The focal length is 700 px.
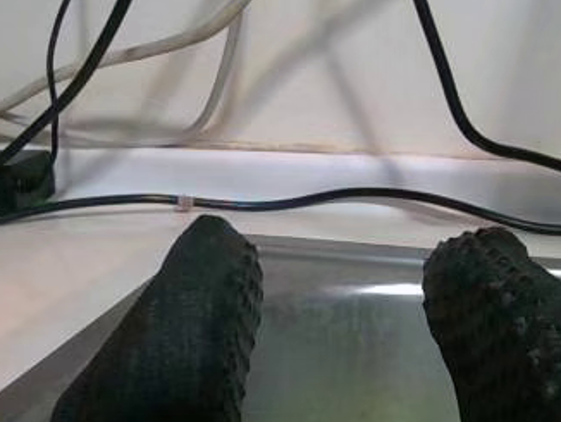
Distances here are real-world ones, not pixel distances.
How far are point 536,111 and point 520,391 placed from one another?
0.350 metres

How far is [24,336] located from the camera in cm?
29.0

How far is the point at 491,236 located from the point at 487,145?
0.266 meters

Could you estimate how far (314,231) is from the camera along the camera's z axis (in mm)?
398

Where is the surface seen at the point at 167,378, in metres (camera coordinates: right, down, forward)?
(-0.011, 0.016, 0.067)

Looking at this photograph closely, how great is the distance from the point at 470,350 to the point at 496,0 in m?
0.339

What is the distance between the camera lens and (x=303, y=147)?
43.9cm

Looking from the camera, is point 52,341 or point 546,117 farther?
point 546,117

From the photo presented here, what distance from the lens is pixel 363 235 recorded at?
0.391 meters

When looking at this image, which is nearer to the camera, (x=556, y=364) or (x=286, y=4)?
(x=556, y=364)

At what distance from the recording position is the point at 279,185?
0.434 m

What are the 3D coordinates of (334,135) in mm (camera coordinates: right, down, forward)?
(34, -48, 431)

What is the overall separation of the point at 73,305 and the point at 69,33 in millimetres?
228

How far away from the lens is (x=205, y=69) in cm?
44.5

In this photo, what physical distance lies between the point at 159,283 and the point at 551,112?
0.355 m

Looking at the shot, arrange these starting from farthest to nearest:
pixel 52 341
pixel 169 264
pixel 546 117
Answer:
pixel 546 117 > pixel 52 341 > pixel 169 264

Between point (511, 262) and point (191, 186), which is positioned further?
point (191, 186)

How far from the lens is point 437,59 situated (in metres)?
0.318

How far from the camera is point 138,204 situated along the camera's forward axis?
45.4cm

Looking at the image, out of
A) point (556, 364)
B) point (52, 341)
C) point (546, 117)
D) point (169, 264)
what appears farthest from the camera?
point (546, 117)

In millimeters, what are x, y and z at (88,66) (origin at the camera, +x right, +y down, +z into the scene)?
(-105, -79, 375)

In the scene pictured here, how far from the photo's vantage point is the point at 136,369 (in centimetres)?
6.7

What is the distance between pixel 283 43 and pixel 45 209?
0.183m
